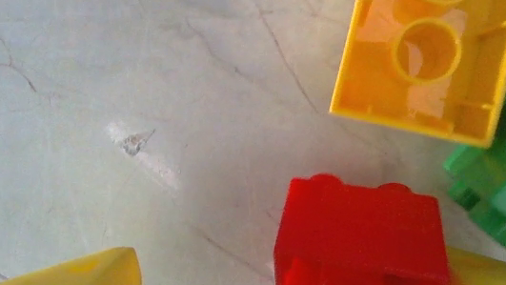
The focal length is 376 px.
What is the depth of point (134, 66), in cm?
10.9
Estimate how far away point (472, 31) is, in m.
0.079
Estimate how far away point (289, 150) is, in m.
0.103
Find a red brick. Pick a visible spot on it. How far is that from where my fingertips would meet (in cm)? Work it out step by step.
Where the fingertips would meet: at (276, 266), depth ≈ 9.3 cm
Red brick: at (360, 267), depth ≈ 6.7 cm
Ahead = object depth − fingertip depth = 6.7 − 9.3 = -2.6 cm
Right of the fingertips ≈ 1.5 cm
Down from the fingertips ≈ -0.9 cm
Distance = √(ahead² + right² + down²) = √((-2.6)² + 1.5² + (-0.9)²) = 3.1 cm
